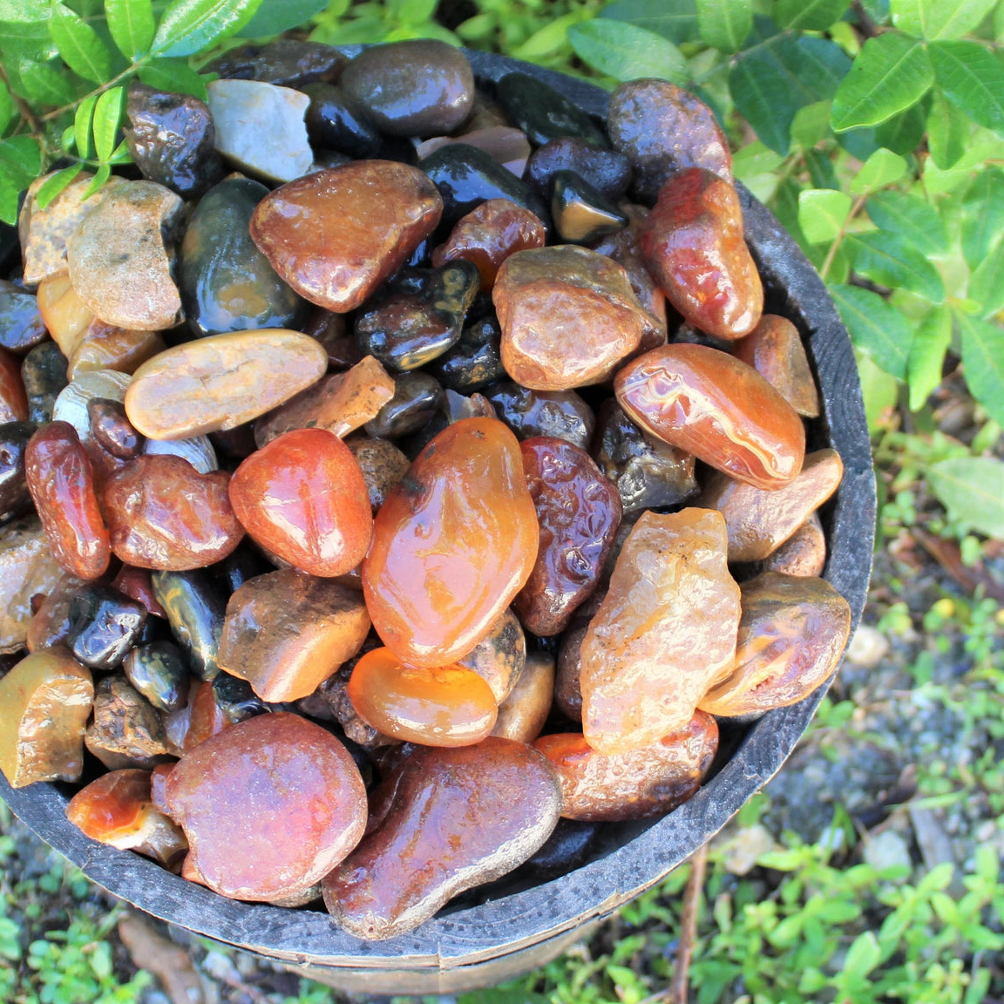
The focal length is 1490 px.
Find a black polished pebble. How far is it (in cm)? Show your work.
Location: (232, 267)
Edge pixels: (209, 189), (250, 328)
Apparent span = √((250 - 209)² + (328 - 189)²) = 145 px
True span ≈ 4.1 cm
Distance = focal length × true span / apparent span = 1490 × 4.1 / 145 = 42.1 cm
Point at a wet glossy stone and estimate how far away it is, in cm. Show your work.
Location: (450, 544)
Edge pixels: (410, 662), (495, 421)
Apparent span = √((495 - 410)² + (662 - 421)²) = 256 px
True span ≈ 6.8 cm
Distance = focal length × true span / apparent span = 1490 × 6.8 / 256 = 39.6 cm
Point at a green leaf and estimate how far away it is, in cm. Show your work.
Location: (627, 50)
Edge pixels: (567, 33), (688, 70)
Apparent span = √((688 - 567)² + (70 - 33)²) = 127 px
True span ≈ 4.1 cm
Distance = focal length × true span / apparent span = 1490 × 4.1 / 127 = 48.1 cm
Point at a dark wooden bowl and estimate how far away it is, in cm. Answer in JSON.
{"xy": [516, 898], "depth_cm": 41.0}
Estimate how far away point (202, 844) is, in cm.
40.0
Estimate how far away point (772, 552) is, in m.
0.433
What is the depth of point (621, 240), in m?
0.443
